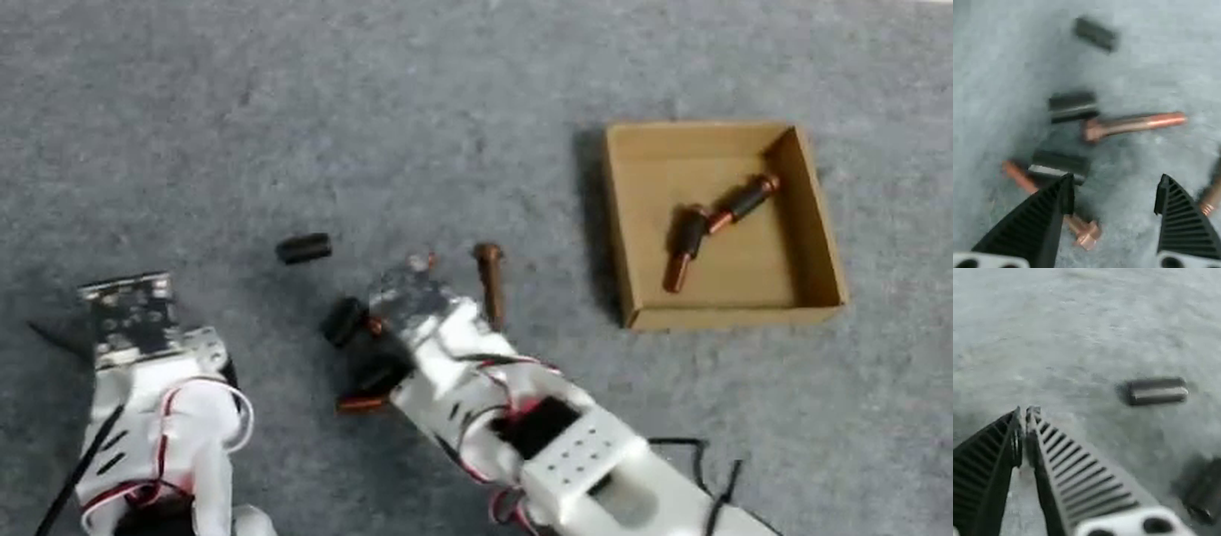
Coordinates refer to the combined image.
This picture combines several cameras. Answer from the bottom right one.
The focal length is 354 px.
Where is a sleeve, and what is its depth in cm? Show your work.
Position in the image: (1156, 390)
Endpoints: (1119, 394), (1186, 387)
Apparent size = sqrt((1186 - 1119)**2 + (394 - 387)**2) = 67 px
Physical size ~ 4.1 cm
Depth = focal length * physical size / apparent size = 354 * 4.1 / 67 = 21.7 cm
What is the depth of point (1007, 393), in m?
0.242
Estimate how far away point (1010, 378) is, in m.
0.249
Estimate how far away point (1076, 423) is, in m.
0.226
